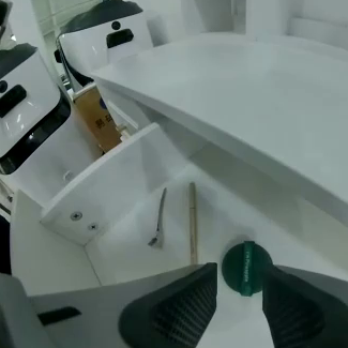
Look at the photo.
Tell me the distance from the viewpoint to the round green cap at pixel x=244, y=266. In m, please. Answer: 0.136 metres, roughly.
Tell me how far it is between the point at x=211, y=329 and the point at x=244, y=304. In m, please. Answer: Roughly 0.043 metres.
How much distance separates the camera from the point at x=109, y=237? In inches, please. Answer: About 9.1 inches.
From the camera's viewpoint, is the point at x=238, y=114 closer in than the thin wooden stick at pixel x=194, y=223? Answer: Yes
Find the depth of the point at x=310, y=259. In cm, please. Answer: Depth: 12.1 centimetres.
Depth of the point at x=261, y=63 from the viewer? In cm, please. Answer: The camera is 17.6 centimetres from the point at x=261, y=63.
